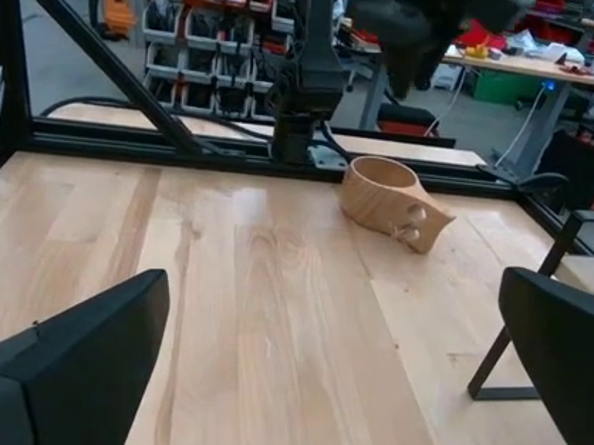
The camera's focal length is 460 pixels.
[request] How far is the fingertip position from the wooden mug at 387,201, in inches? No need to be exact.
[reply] about 17 inches
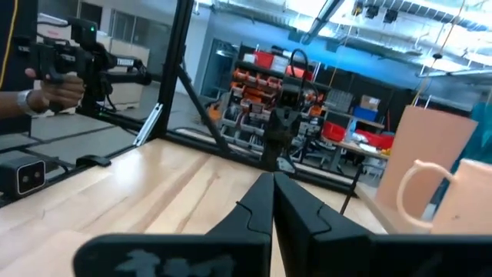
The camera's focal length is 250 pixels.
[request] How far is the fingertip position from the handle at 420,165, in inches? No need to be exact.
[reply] about 7 inches
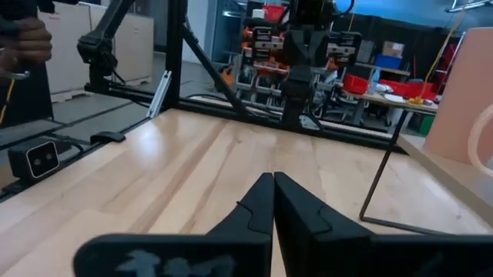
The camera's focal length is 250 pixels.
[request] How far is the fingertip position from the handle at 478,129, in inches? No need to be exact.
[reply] about 7 inches
